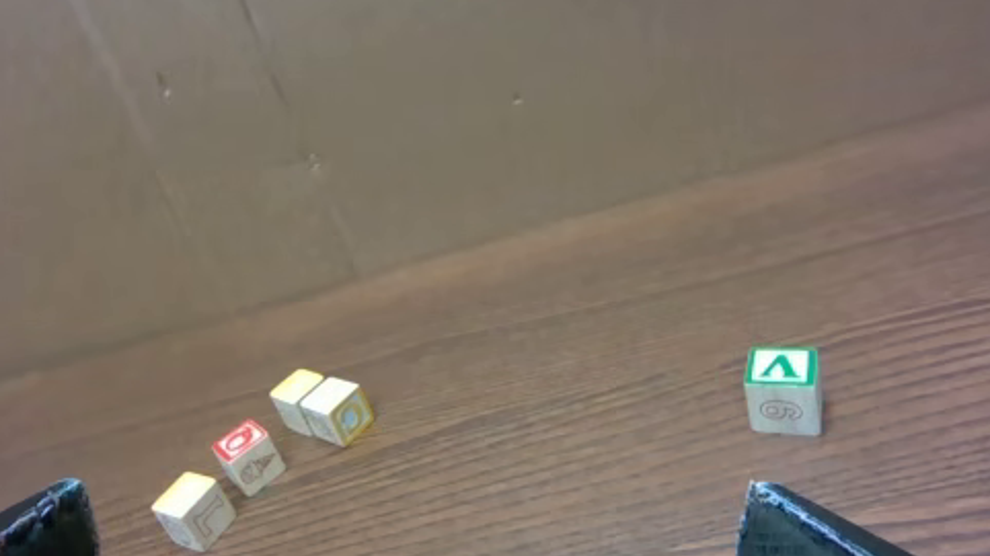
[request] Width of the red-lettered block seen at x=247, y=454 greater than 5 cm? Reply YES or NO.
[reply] NO
